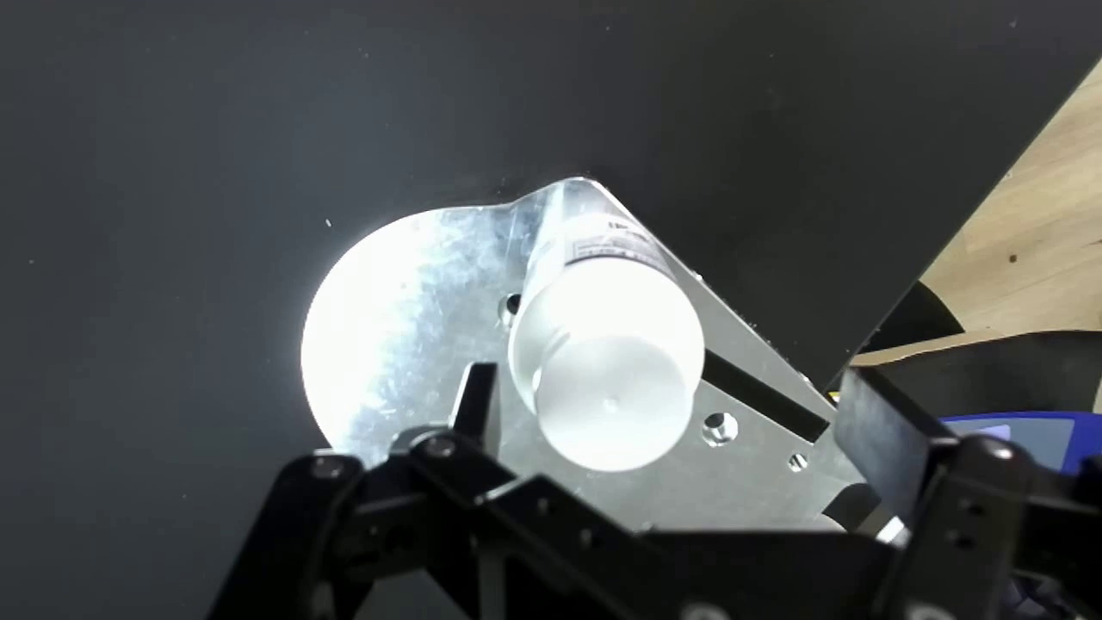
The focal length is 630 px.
**Compute the depth of the metal plate seen at (403,321) in camera coordinates. I need it in inches. No need to be exact. Tell me briefly.**
Estimated at 10 inches.

**If you measured straight from the white bottle seen at (606,338) to the metal plate seen at (403,321) with a ruler, what would you get (inches)? No need to be exact. Tell me briefly.**
About 5 inches apart.

**Let me know the depth of the white bottle seen at (606,338). I need it in inches. No need to be exact. Tell me briefly.**
Looks like 6 inches.

**depth from camera for the round white cap seen at (614,394)
I need it in inches. No need to be exact. Tell me briefly.**
Its depth is about 6 inches.

